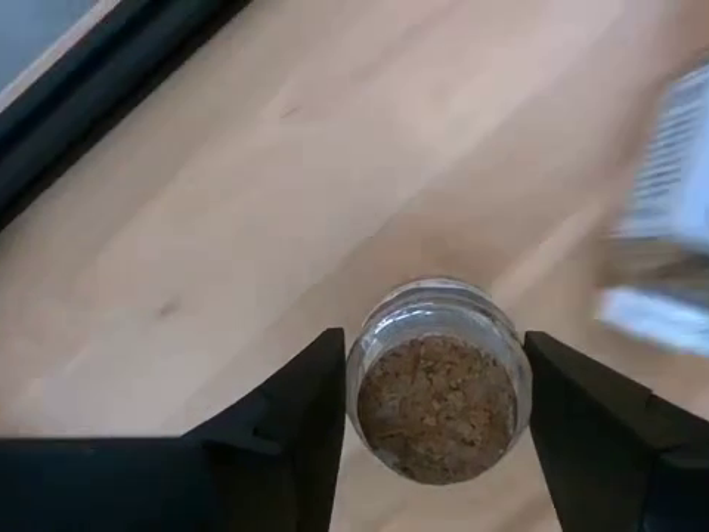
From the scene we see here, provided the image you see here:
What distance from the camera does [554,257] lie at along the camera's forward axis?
0.618 feet

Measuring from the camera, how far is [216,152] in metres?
0.19

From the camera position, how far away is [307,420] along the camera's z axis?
6.8 centimetres

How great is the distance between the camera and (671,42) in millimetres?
181

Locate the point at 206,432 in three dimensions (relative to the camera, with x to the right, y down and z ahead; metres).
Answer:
(-0.019, 0.021, 0.062)

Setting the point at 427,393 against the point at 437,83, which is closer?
the point at 427,393

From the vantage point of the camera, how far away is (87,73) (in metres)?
0.17

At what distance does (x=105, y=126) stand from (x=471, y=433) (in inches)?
6.86

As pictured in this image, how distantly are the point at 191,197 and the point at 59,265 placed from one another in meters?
0.06

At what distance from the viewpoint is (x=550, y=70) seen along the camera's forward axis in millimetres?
184

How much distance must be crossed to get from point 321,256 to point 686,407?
0.537 ft

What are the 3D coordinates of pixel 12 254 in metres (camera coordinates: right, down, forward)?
(-0.135, -0.004, 0.194)

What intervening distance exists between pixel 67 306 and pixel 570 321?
0.20 m

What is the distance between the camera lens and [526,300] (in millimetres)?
190

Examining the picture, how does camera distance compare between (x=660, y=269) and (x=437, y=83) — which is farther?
(x=437, y=83)

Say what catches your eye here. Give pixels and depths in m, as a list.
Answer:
- brown cork cap [436, 407]: 0.088 m

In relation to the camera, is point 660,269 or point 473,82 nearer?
point 660,269

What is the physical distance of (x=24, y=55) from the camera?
0.595 feet
